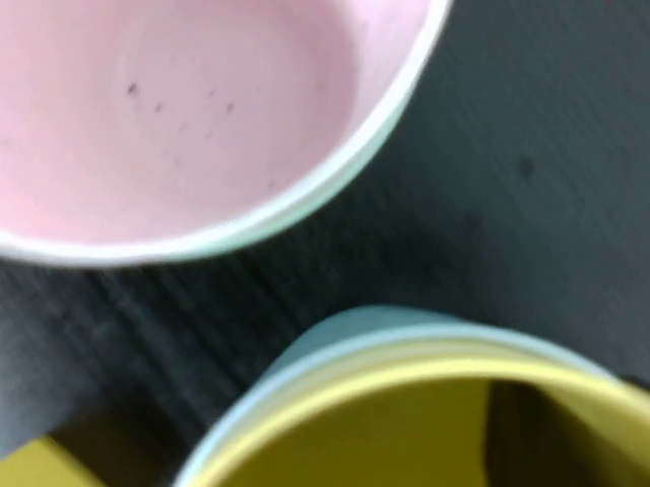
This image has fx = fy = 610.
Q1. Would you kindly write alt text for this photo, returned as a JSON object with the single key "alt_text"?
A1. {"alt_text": "Close-up view from above of round, open cups with pink and yellow interiors on a dark surface."}

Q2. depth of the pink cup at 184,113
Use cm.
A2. Close to 16.7cm.

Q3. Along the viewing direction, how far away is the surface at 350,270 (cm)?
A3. About 16.9cm.

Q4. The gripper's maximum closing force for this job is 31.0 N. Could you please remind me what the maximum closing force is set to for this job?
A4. 31.0 N

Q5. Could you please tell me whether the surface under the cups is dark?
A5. Yes, the surface is dark.

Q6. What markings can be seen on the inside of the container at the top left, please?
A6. Small dark specks

